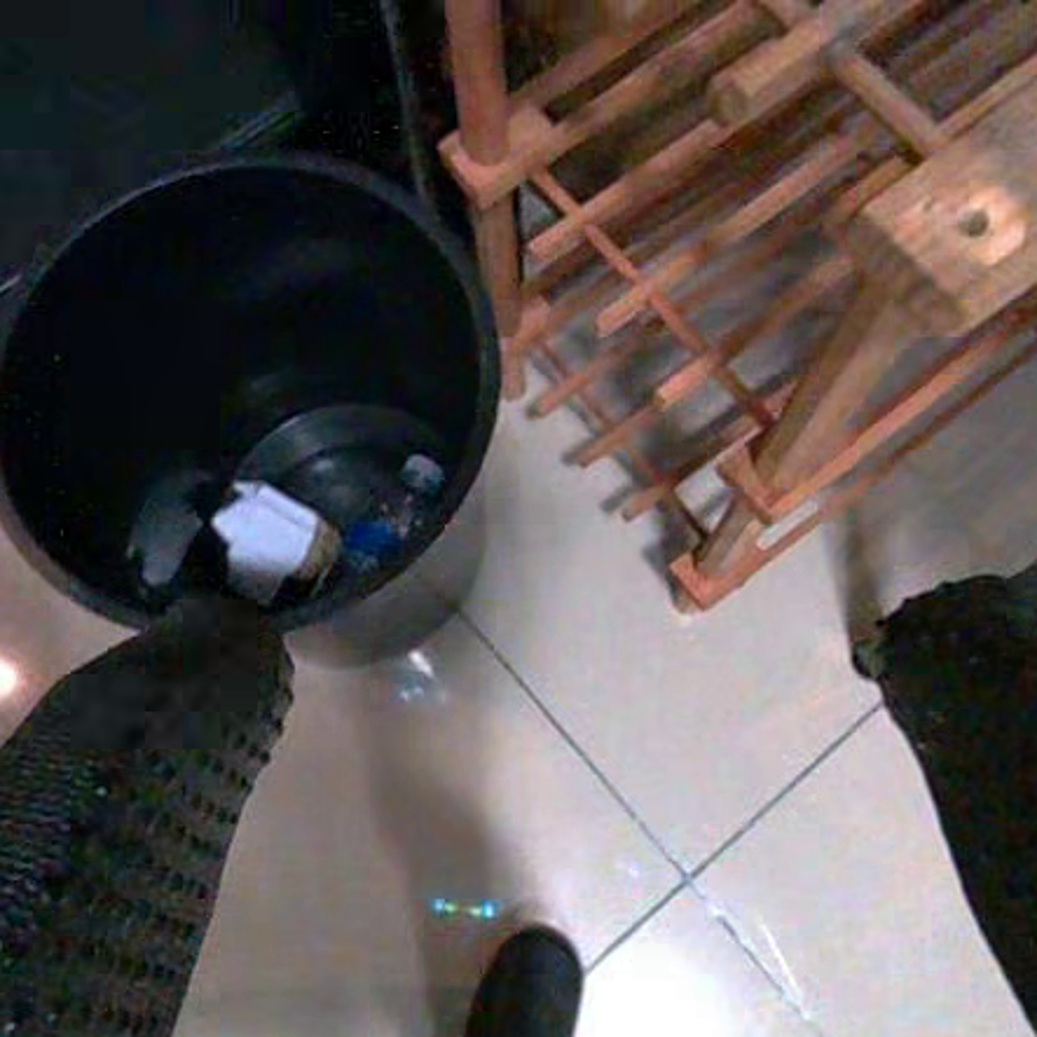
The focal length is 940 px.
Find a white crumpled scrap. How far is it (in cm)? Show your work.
Position in the image: (265, 532)
Opposite edges: (216, 511), (317, 579)
Size in pixels = √((317 - 216)² + (579 - 511)²) = 122 px
Real size ≈ 8.7 cm
Distance from the camera = focal length × real size / size in pixels = 940 × 8.7 / 122 = 67.0 cm
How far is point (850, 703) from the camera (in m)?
0.643
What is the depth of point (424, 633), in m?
0.647
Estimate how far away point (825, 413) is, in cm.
35.5
